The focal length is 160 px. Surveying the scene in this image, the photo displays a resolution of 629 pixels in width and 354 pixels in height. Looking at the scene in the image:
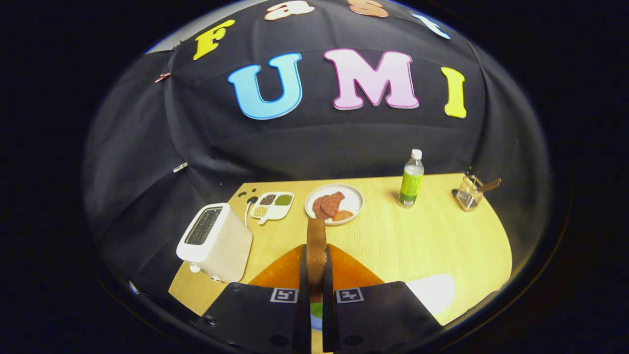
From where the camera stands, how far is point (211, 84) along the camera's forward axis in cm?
47.4

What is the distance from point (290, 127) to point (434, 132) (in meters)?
0.62

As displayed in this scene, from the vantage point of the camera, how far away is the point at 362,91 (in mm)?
479

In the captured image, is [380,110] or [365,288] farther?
[380,110]

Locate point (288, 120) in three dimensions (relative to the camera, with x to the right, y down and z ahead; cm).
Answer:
(-12.4, -28.8, 58.6)

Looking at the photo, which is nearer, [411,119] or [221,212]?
[221,212]

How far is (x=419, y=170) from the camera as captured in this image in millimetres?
385

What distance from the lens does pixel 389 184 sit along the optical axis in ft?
1.99

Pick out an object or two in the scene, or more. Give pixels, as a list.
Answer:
- bread slice (316, 236)

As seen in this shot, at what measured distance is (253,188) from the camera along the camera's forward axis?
2.414 ft

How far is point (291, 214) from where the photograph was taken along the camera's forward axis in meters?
0.54

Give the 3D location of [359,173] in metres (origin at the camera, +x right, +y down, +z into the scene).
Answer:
(0.181, -0.050, 0.705)

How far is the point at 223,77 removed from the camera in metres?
0.46

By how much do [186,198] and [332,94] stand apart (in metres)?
0.97

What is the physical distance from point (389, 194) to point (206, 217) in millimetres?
595

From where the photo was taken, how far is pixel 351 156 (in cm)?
65.7

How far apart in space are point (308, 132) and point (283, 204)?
13.24 inches

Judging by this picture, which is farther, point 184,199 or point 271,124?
point 184,199
